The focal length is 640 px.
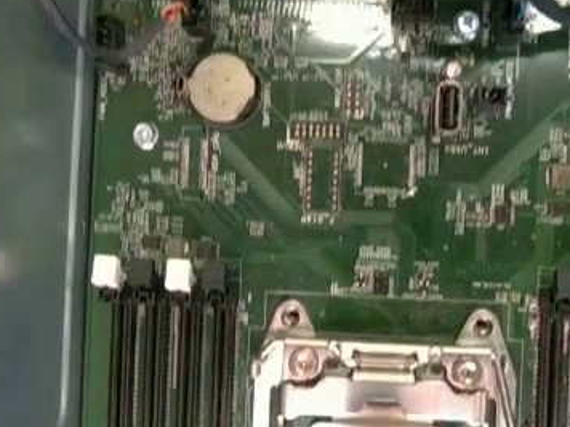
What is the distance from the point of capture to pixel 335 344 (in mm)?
181

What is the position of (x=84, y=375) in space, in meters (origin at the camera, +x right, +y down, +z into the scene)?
(-0.060, 0.049, 0.195)

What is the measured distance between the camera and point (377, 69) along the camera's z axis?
0.186m

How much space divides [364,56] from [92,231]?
3.82 inches

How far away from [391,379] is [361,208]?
1.96 inches

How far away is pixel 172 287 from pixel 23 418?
5.0 cm

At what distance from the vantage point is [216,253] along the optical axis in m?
0.191

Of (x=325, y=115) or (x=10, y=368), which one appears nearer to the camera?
(x=10, y=368)

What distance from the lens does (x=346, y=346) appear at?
180 mm

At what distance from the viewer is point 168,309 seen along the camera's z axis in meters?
0.189

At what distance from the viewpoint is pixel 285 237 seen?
18.9cm

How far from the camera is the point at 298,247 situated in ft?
0.617

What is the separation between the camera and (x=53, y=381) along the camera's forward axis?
18.4 cm

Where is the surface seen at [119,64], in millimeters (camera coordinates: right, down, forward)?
(-50, -45, 196)

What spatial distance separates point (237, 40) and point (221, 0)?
0.013 meters

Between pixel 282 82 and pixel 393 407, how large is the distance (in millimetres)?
99

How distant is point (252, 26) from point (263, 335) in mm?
92

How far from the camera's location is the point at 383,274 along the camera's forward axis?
0.605 ft

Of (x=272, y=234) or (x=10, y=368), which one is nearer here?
(x=10, y=368)

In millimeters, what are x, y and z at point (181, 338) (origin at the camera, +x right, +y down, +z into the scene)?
(-30, 36, 188)
